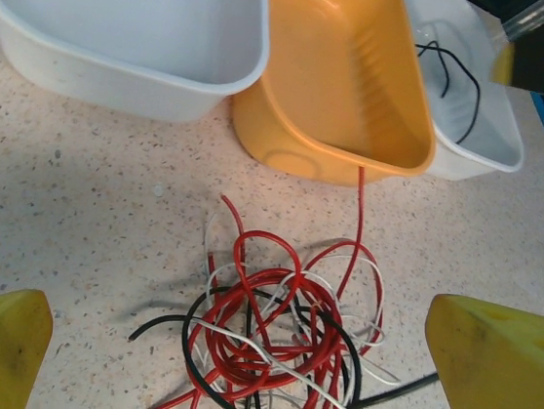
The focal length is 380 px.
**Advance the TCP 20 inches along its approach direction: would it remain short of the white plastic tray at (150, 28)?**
no

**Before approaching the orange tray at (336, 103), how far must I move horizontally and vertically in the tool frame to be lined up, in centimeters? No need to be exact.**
right: 9; down: 3

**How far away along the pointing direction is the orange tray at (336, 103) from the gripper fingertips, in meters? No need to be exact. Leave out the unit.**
0.28

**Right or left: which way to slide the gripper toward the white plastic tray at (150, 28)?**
left

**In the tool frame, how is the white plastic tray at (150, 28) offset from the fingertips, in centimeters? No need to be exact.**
left: 7; up: 4; forward: 24

